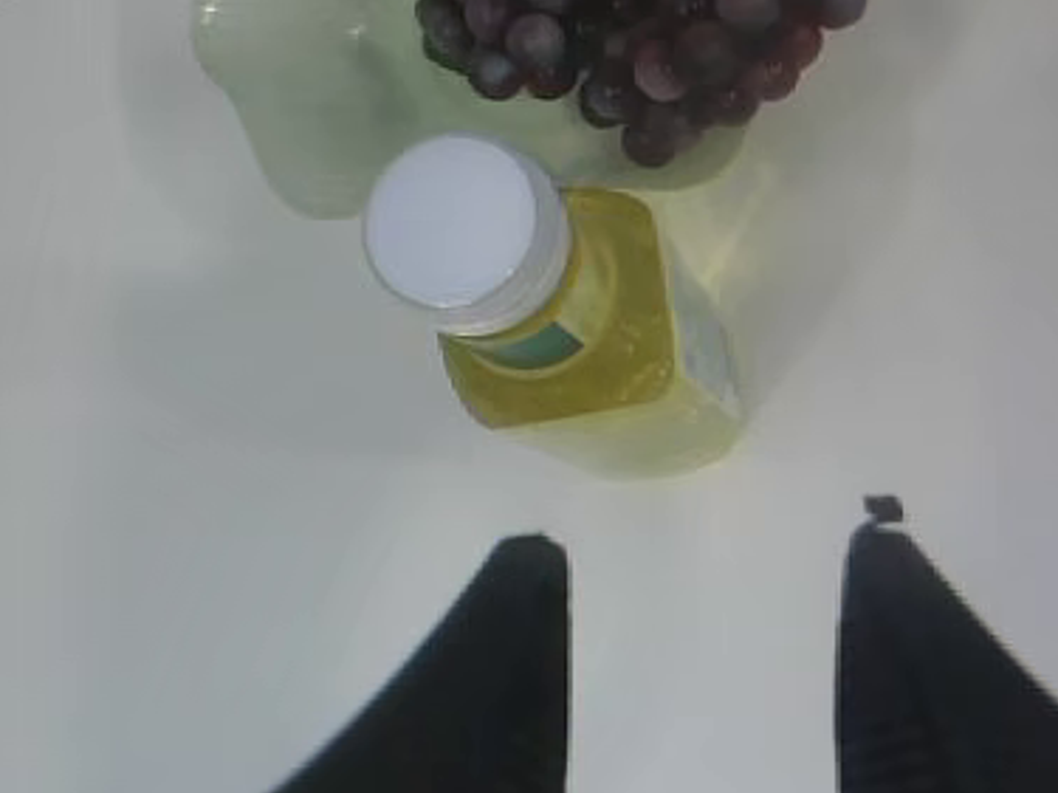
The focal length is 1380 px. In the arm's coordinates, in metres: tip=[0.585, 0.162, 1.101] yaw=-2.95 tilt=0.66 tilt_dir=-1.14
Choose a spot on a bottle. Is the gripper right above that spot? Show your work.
Bottle: at (582, 345)
Spot straight below the gripper: (884, 662)
Offset right in the picture ≈ -0.062 m
Offset up in the picture ≈ 0.072 m
Picture right, in the arm's axes = (cos(yaw), sin(yaw)) = (cos(-2.95), sin(-2.95)) = (-0.982, -0.190)
Picture up, in the arm's axes = (-sin(yaw), cos(yaw)) = (0.190, -0.982)
Move = offset right × picture right + offset up × picture up = -0.062 × (-0.982, -0.190) + 0.072 × (0.190, -0.982) = (0.075, -0.059) m
New position = tip + move = (0.585, 0.162) + (0.075, -0.059) = (0.660, 0.103) m
Length of the move = √(0.075² + (-0.059)²) = 0.095 m
Lined up (within 0.02 m)? 0.095 ≥ 0.02, so no
